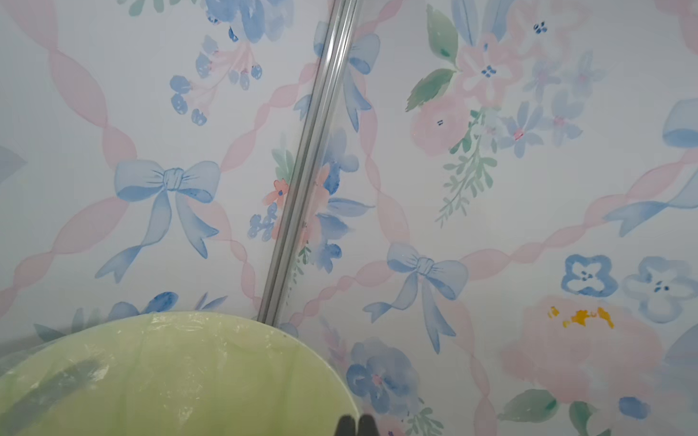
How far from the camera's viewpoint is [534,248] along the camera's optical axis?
451mm

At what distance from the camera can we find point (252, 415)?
1.175ft

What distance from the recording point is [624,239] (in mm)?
397

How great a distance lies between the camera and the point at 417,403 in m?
0.550

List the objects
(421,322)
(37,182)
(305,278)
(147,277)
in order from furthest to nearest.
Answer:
(305,278)
(421,322)
(147,277)
(37,182)

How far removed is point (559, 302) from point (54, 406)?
0.558m

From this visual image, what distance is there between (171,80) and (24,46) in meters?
0.132

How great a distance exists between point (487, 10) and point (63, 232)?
61.2cm

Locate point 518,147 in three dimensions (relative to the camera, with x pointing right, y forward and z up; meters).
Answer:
(0.243, 0.461, 0.092)

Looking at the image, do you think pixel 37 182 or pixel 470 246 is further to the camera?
pixel 470 246

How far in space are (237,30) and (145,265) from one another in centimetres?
33.6

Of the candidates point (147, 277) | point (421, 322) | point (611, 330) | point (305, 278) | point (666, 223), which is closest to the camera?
point (666, 223)

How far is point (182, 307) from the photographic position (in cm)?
54.2

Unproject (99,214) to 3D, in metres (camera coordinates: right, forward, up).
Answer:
(-0.302, 0.400, 0.002)

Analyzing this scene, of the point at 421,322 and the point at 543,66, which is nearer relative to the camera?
the point at 543,66

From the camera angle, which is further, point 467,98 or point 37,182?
point 467,98

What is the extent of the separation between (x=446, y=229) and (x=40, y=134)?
0.510 m

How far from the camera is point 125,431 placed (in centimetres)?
28.8

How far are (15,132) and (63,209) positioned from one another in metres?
0.082

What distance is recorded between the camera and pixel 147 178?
0.433 metres

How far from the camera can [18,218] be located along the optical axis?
340mm

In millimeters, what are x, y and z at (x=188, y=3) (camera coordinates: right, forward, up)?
(-191, 411, 237)

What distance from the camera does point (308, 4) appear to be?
55.0 cm
